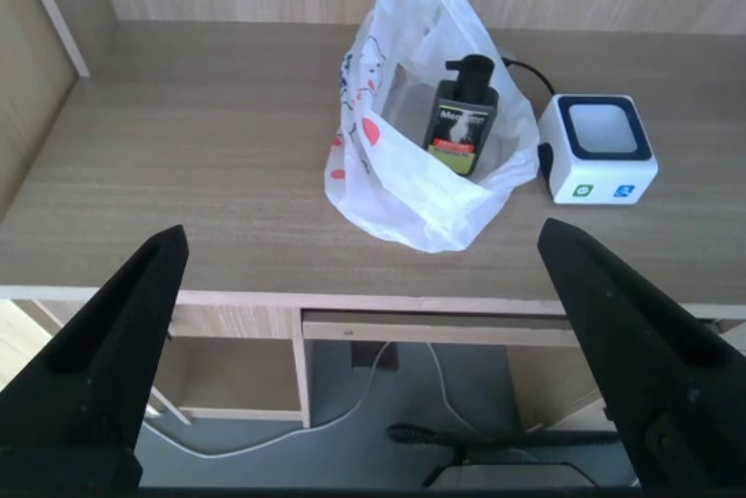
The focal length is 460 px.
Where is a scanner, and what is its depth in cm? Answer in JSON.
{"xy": [596, 139], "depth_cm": 47.6}
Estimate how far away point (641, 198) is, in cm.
51.0
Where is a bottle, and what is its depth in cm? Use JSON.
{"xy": [462, 118], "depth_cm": 45.4}
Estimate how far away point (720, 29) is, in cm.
69.3
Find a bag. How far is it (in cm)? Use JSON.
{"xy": [409, 194], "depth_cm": 41.7}
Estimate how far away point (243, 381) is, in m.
0.985
